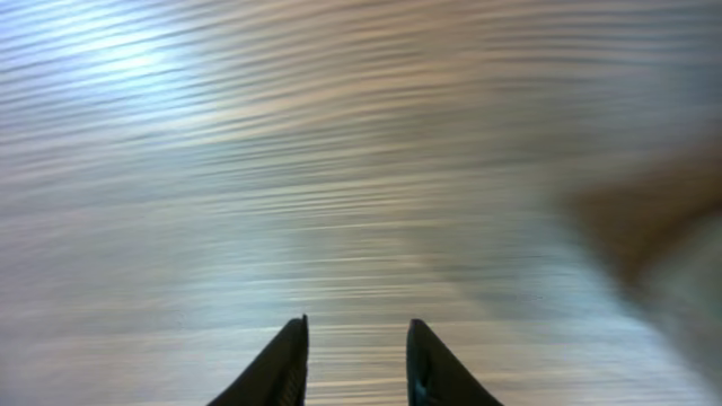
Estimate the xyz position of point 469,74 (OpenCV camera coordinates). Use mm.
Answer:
(35, -39, 113)

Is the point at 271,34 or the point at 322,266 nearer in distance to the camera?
the point at 271,34

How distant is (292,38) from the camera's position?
0.113 m

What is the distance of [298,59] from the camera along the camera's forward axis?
116 mm

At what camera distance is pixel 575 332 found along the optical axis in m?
0.147

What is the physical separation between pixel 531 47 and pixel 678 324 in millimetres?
123

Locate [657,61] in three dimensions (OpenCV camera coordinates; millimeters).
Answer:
(88, -41, 106)

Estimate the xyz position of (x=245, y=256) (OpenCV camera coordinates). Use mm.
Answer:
(-45, 22, 147)

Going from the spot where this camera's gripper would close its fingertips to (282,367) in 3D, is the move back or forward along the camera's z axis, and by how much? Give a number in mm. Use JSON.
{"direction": "back", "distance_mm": 28}

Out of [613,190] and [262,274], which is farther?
[262,274]

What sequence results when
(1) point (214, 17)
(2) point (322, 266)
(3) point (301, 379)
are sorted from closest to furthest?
1. (3) point (301, 379)
2. (1) point (214, 17)
3. (2) point (322, 266)

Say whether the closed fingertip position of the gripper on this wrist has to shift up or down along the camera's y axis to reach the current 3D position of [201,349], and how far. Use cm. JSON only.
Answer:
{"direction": "down", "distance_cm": 3.4}

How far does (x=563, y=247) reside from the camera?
0.434ft

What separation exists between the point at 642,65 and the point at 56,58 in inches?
7.36

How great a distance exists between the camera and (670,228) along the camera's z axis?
0.126 m

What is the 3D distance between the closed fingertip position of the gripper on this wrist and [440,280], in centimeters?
5.8

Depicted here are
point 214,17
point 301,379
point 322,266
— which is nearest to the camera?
point 301,379

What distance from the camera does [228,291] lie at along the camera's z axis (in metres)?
0.155

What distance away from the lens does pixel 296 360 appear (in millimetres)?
78

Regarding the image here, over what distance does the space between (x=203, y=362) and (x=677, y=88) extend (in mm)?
213

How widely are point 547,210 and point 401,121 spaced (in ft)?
0.198

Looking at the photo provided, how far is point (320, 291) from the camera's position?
15.1cm

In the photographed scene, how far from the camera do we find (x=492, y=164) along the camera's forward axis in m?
0.123

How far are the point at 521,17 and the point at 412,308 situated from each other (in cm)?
11.0

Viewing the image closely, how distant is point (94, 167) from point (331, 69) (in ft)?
0.324

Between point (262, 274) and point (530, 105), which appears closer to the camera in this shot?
point (530, 105)

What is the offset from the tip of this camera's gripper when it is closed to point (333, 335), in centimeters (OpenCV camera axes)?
(-1.0, 2.3, 6.5)
